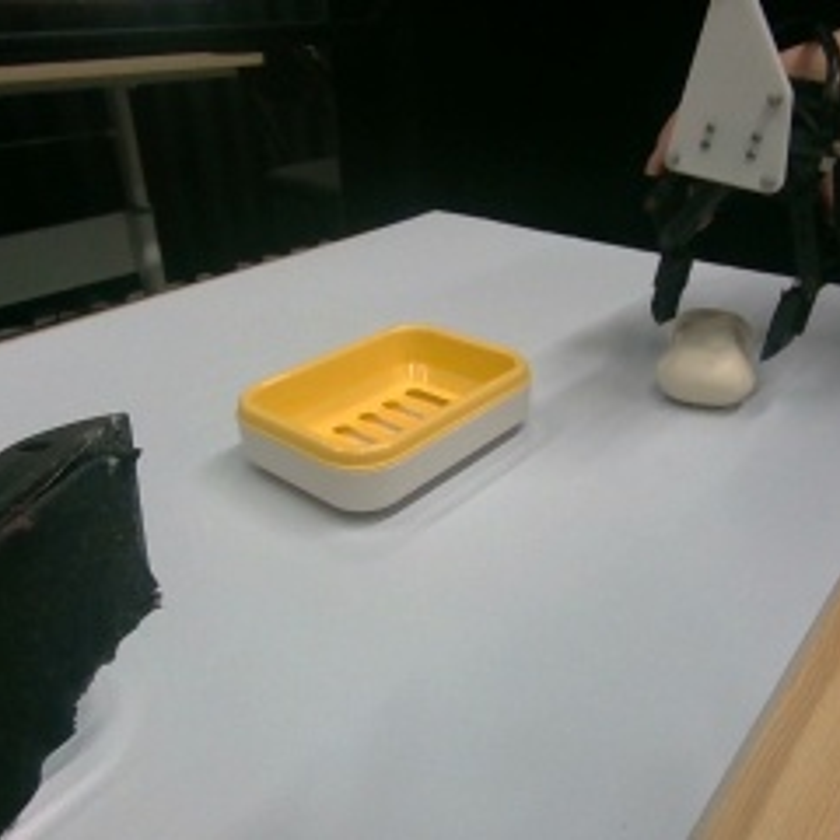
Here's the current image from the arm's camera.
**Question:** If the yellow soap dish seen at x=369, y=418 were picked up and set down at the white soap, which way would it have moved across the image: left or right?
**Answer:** right

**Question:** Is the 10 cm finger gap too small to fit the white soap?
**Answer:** no

